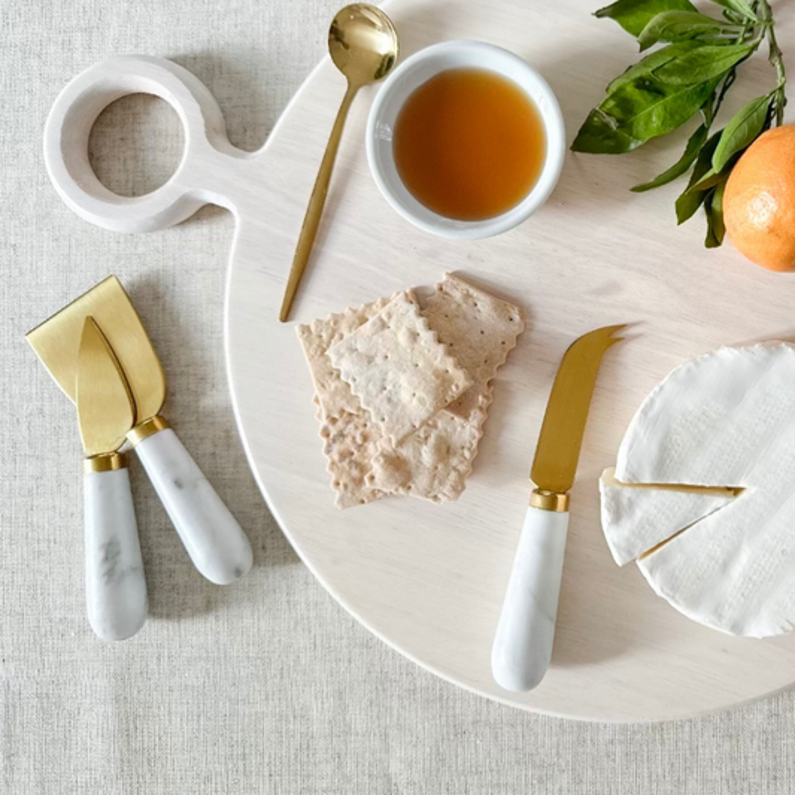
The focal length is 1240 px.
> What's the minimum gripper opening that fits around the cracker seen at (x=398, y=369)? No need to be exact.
49 mm
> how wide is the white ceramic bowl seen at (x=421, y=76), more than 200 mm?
Nope
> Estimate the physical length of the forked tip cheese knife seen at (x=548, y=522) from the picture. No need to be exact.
I'd put the forked tip cheese knife seen at (x=548, y=522) at 155 mm.
